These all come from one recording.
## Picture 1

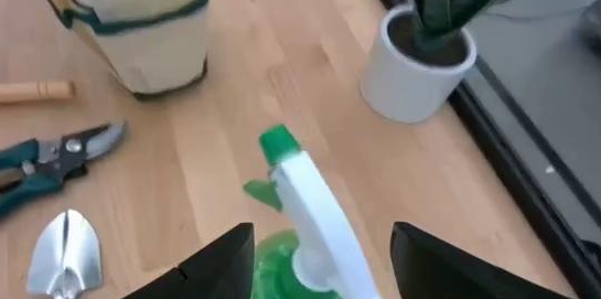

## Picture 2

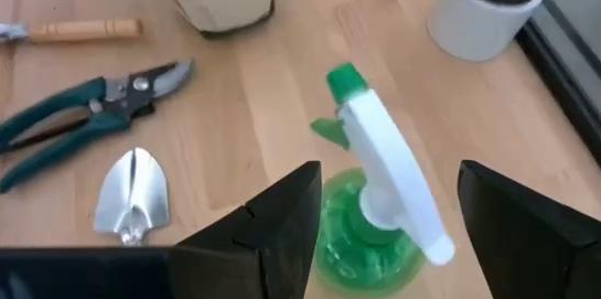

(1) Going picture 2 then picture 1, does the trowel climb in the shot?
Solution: No
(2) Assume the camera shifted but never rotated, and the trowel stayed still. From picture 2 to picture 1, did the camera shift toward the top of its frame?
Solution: Yes
